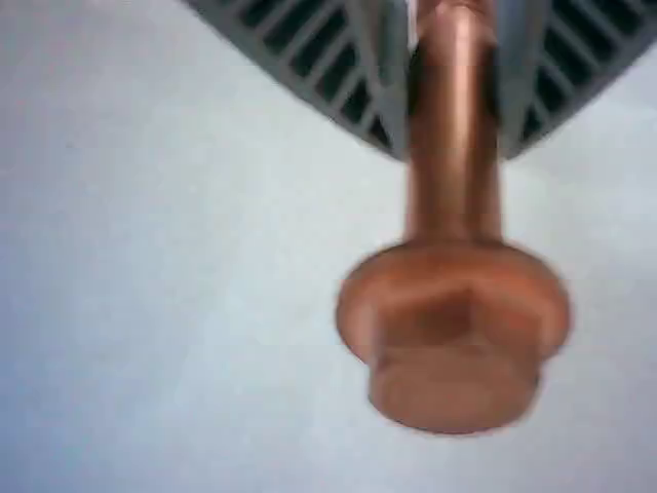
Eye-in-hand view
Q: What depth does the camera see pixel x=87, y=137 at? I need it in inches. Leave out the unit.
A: 5
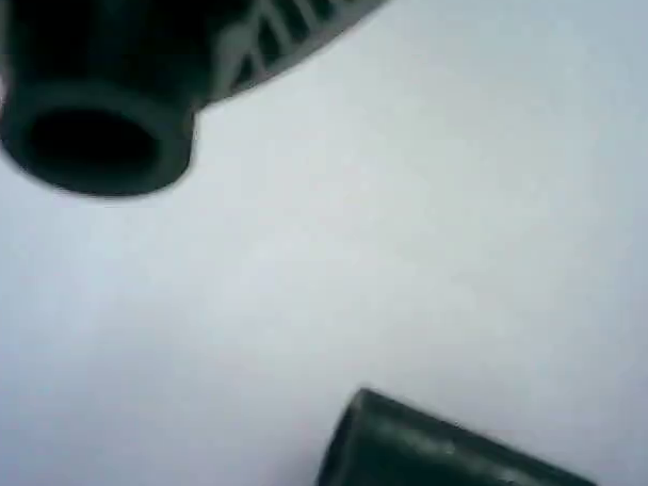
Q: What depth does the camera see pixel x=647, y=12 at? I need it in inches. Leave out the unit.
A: 6
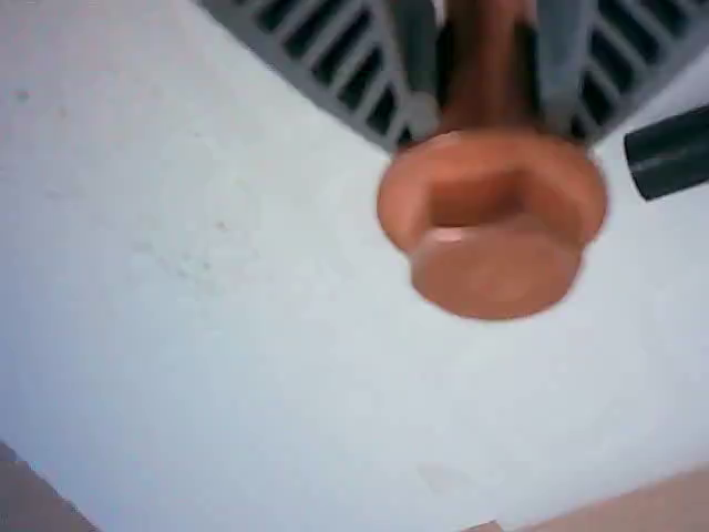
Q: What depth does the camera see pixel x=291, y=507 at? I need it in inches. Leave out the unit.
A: 8
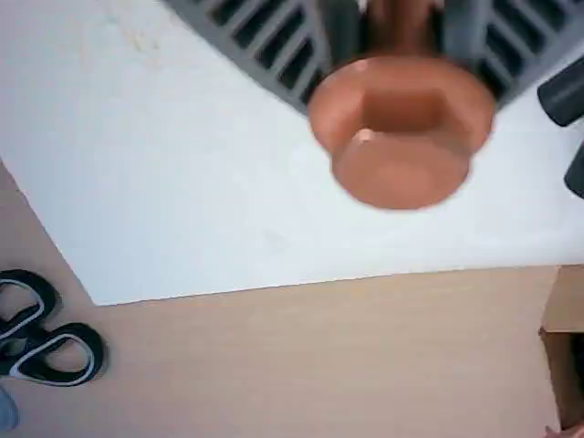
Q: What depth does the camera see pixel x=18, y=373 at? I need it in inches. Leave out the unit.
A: 9
